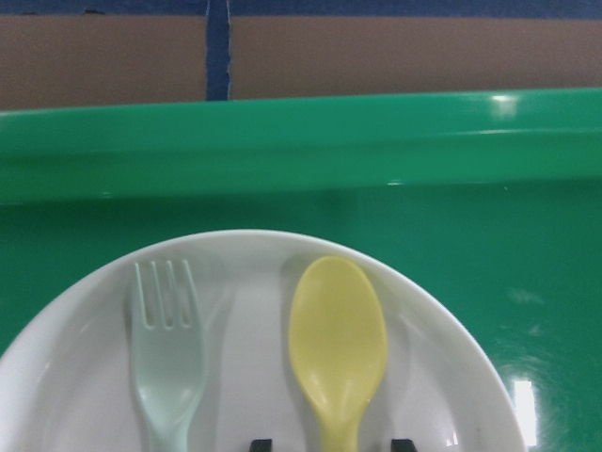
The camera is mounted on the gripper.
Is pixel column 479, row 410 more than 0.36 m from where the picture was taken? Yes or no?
No.
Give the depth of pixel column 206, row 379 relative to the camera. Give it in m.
0.149 m or so.
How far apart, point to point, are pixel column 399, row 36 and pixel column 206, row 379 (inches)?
Best guess: 5.7 in.
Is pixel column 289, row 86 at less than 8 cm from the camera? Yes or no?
No.
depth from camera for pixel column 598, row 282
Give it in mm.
The camera is 163 mm from pixel column 598, row 282.
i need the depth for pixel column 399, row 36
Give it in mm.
Somewhere near 169 mm.
